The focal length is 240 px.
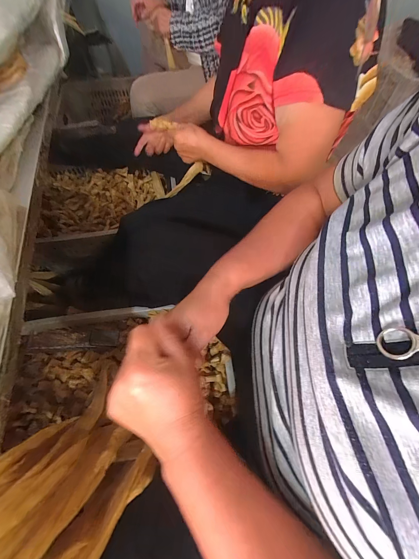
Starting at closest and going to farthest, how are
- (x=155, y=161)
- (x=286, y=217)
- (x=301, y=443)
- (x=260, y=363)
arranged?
1. (x=301, y=443)
2. (x=260, y=363)
3. (x=286, y=217)
4. (x=155, y=161)

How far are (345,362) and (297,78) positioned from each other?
428 mm

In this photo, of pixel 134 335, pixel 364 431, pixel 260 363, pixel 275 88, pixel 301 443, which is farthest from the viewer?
pixel 275 88

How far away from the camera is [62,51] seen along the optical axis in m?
0.577

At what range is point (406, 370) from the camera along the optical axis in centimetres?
12.9

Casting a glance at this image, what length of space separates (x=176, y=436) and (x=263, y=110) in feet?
1.799

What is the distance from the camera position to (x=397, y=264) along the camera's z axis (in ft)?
0.506

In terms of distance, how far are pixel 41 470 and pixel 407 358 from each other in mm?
400

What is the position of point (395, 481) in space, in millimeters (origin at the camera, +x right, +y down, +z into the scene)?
(90, 98, 116)

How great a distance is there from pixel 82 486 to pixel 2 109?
0.666 m

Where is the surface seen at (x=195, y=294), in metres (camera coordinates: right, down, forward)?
(-0.017, 0.018, 0.282)

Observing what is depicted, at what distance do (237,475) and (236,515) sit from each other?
0.026m

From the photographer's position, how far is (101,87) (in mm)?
1121

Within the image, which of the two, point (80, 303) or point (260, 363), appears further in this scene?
point (80, 303)

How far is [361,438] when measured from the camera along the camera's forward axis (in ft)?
0.417

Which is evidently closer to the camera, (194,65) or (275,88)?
(275,88)

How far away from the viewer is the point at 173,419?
0.213 m

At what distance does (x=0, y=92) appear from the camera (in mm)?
501

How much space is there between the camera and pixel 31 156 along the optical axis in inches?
19.06

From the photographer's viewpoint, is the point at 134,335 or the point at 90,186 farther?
the point at 90,186

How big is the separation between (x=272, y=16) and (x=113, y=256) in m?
0.691

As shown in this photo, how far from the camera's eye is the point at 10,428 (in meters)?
0.509

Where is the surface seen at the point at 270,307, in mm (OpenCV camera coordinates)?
(77, 35, 304)
